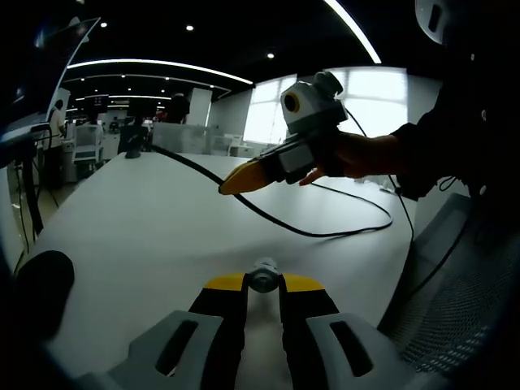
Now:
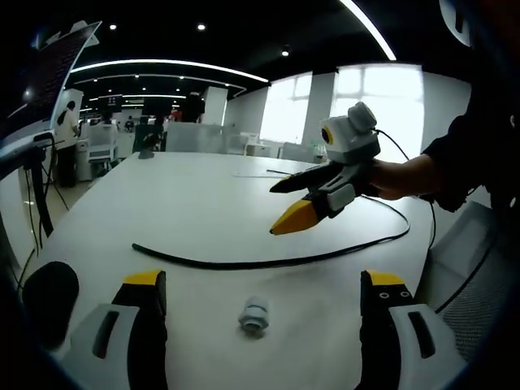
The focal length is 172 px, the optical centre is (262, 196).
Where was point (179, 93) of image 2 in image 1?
[164, 94]
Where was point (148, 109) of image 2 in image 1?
[133, 110]
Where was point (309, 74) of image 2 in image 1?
[294, 76]
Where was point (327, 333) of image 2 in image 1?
hidden
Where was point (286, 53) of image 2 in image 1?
[271, 55]
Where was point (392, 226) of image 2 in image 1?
[375, 218]
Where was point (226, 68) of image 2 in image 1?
[211, 70]
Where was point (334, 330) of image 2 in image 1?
hidden
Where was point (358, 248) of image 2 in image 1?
[342, 235]
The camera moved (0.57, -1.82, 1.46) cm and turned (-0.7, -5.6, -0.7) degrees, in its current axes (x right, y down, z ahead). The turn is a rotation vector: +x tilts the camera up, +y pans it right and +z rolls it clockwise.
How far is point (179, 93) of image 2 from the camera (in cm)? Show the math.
In image 1: (164, 94)
Lens distortion: too large to triangulate
Depth: about 556.0 cm
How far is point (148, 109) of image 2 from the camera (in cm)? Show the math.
In image 1: (133, 110)
Lens distortion: too large to triangulate
Depth: about 271.4 cm
